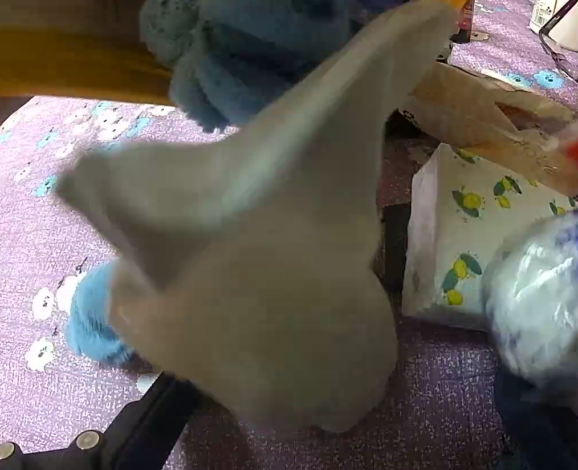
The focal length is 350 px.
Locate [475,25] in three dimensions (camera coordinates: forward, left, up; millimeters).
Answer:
(303, -196, 244)

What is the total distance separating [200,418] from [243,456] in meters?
0.02

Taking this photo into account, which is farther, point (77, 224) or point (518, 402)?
point (77, 224)

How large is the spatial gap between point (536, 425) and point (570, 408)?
1.2 cm

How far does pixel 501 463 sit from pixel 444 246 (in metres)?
0.07

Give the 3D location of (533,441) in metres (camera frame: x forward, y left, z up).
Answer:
(0.059, -0.058, -0.051)

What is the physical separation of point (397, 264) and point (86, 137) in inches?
9.75

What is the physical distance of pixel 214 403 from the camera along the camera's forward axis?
0.353 feet

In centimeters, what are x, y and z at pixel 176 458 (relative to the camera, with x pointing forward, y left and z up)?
(9.6, 4.1, -7.3)

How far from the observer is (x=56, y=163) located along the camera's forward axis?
0.727ft

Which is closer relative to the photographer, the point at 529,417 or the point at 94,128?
the point at 529,417

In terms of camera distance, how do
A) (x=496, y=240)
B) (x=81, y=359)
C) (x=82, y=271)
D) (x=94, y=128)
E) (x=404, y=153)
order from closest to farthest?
1. (x=496, y=240)
2. (x=81, y=359)
3. (x=82, y=271)
4. (x=404, y=153)
5. (x=94, y=128)

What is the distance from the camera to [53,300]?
0.14 metres

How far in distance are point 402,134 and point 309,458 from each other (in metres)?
0.16

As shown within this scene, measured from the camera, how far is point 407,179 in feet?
0.52

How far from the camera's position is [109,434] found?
0.07 m

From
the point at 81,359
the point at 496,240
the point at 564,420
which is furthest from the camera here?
the point at 81,359

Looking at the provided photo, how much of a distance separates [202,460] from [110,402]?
4.4 cm

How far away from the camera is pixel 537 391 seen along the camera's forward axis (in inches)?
2.59

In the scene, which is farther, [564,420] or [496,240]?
[496,240]

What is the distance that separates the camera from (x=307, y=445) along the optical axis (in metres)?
0.10

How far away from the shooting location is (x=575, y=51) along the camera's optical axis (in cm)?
27.7

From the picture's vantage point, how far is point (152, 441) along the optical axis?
7.6 centimetres
